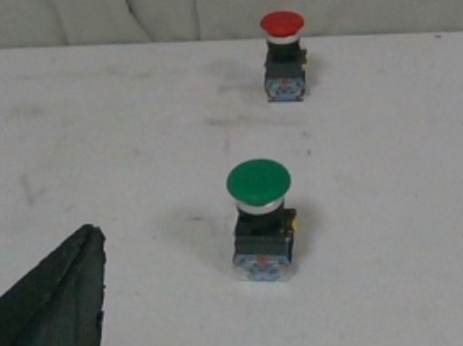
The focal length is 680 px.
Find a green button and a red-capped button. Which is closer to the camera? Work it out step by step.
Green button: at (258, 182), depth ≈ 40.1 cm
Red-capped button: at (282, 24), depth ≈ 58.0 cm
Depths: 40.1 < 58.0
Closer: green button
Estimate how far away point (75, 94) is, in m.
0.630
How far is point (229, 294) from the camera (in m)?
0.423
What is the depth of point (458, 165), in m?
0.526
